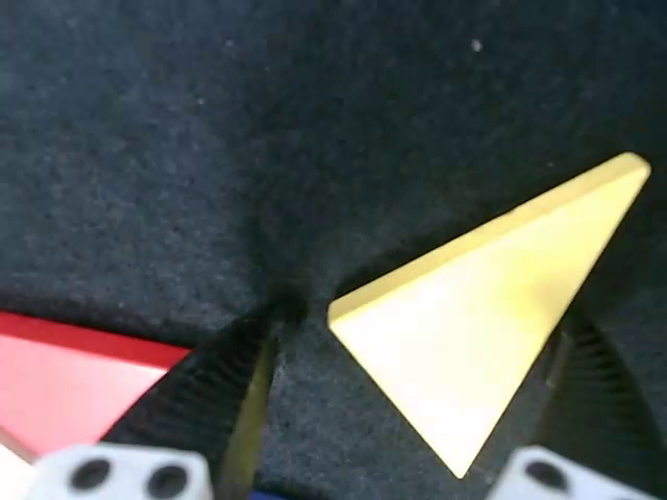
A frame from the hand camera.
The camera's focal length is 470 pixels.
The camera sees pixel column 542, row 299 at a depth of 11 cm.
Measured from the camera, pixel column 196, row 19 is 8 cm away.
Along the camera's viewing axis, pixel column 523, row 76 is 9 cm out.
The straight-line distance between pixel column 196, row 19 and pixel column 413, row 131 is 4 cm.
